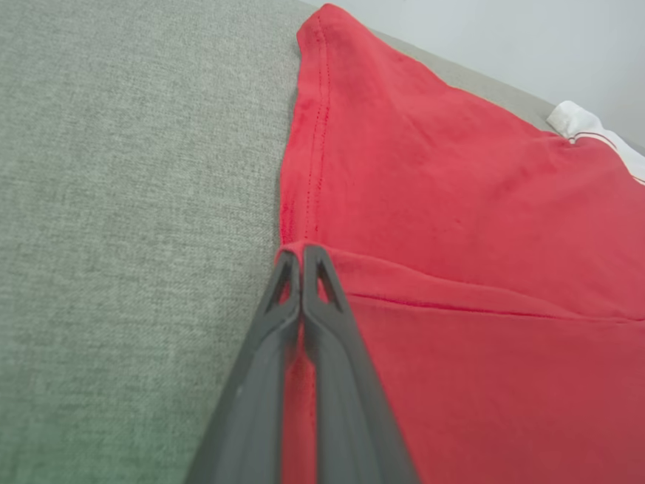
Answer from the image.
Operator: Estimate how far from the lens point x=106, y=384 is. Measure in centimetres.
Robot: 9.1
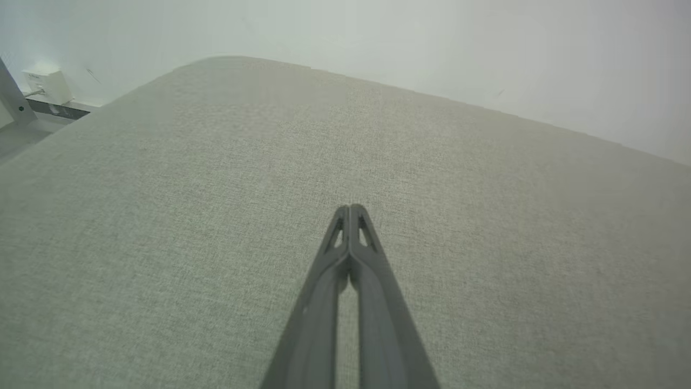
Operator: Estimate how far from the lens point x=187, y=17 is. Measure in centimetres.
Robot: 55.3
